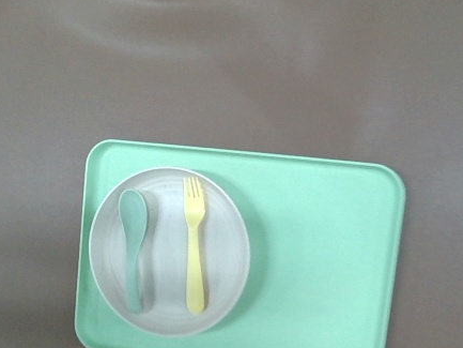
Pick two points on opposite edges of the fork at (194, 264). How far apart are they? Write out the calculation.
True span: about 16.0 cm
Edges: (194, 177), (194, 313)
Span in the image = 313 - 177 = 136 px
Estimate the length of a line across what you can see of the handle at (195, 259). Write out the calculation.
True span: about 10.1 cm
Edges: (195, 228), (195, 313)
Span in the image = 313 - 228 = 85 px
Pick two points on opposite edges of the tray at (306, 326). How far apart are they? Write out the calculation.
True span: about 38.1 cm
Edges: (80, 254), (393, 285)
Span in the image = sqrt((393 - 80)^2 + (285 - 254)^2) = 315 px
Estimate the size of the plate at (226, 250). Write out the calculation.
True span: about 20.0 cm
Edges: (169, 167), (169, 335)
Span in the image = 335 - 167 = 168 px
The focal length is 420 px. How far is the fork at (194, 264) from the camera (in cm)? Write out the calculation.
Distance = focal length * true span / span in the image = 420 * 16.0 / 136 = 49.4 cm
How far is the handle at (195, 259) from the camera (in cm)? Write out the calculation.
Distance = focal length * true span / span in the image = 420 * 10.1 / 85 = 49.9 cm
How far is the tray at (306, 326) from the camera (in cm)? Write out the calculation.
Distance = focal length * true span / span in the image = 420 * 38.1 / 315 = 50.8 cm
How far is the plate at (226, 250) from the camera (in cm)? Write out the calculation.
Distance = focal length * true span / span in the image = 420 * 20.0 / 168 = 50.0 cm
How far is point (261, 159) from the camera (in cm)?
47.5
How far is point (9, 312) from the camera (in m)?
0.551
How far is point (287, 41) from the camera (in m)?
0.464
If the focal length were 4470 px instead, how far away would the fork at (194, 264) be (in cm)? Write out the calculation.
Distance = focal length * true span / span in the image = 4470 * 16.0 / 136 = 525.9 cm
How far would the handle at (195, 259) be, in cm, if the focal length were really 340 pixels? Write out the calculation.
Distance = focal length * true span / span in the image = 340 * 10.1 / 85 = 40.4 cm
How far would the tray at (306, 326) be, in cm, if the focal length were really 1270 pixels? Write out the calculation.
Distance = focal length * true span / span in the image = 1270 * 38.1 / 315 = 153.6 cm
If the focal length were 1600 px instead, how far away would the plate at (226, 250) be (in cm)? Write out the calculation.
Distance = focal length * true span / span in the image = 1600 * 20.0 / 168 = 190.5 cm
